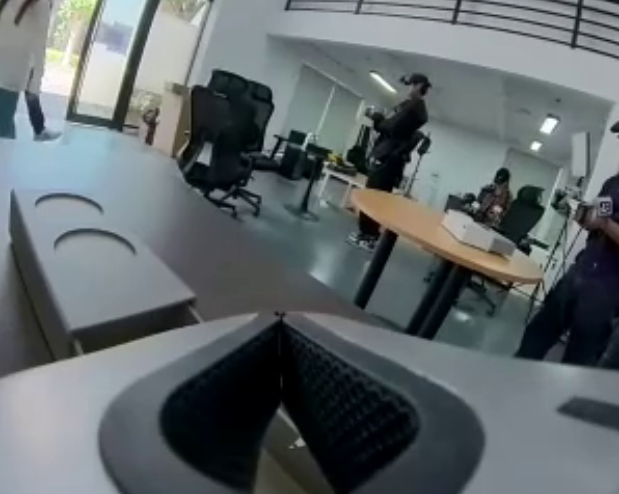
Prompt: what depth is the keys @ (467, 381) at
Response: I don't see the keys anywhere in the frame.

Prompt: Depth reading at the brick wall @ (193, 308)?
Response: I don't see a brick wall.

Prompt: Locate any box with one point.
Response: (102, 264)

